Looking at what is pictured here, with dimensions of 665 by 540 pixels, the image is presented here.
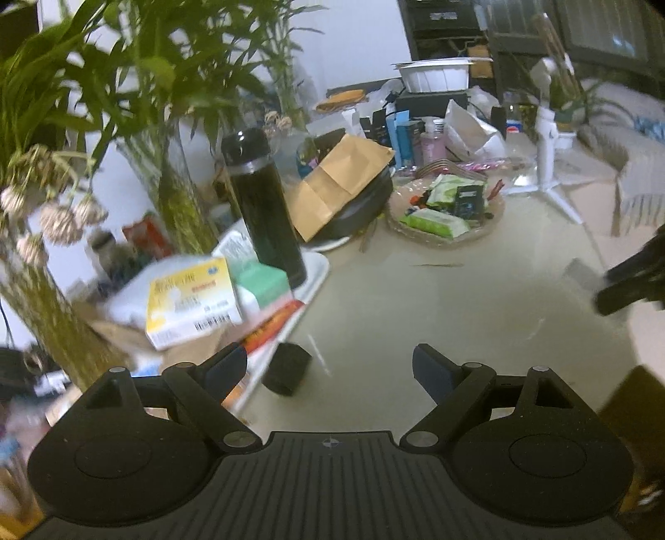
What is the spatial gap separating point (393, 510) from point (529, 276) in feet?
1.401

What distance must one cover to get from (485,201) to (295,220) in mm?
342

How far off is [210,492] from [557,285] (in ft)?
1.474

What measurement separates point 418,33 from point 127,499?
5.055 ft

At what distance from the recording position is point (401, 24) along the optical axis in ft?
3.287

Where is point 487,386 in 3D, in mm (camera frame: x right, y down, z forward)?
(48, 33, 81)

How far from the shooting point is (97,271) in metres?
0.654

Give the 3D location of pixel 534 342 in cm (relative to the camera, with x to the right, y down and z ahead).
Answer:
(23.1, 7.4, 28.8)

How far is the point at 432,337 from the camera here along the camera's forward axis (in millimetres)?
337

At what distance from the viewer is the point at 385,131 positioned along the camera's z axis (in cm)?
72.0

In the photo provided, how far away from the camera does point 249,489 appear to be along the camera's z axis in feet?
0.146

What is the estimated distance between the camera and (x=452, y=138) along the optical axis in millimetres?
677

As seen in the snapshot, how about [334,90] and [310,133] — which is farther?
[334,90]

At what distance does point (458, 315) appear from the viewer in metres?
0.353

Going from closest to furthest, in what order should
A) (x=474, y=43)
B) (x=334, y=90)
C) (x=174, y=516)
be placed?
(x=174, y=516), (x=474, y=43), (x=334, y=90)

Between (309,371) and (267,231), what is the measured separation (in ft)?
0.636

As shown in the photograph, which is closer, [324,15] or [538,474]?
[538,474]

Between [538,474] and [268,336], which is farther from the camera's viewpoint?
[268,336]

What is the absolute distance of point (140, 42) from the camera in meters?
0.268

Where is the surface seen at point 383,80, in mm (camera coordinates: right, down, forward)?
(242, -891, 1184)

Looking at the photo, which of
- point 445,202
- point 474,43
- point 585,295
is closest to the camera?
point 585,295

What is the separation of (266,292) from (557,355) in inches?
14.12

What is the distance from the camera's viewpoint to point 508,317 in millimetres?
327
